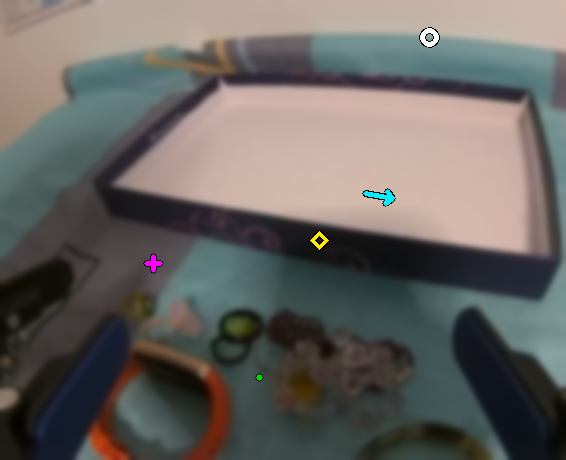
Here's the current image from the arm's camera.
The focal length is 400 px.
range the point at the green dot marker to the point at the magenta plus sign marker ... 10.8 centimeters
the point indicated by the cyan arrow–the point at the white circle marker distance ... 21.3 centimeters
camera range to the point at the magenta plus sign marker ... 24.0 centimeters
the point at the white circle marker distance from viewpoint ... 34.3 centimeters
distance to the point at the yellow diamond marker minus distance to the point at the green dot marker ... 2.8 centimeters
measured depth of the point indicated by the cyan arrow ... 24.3 centimeters
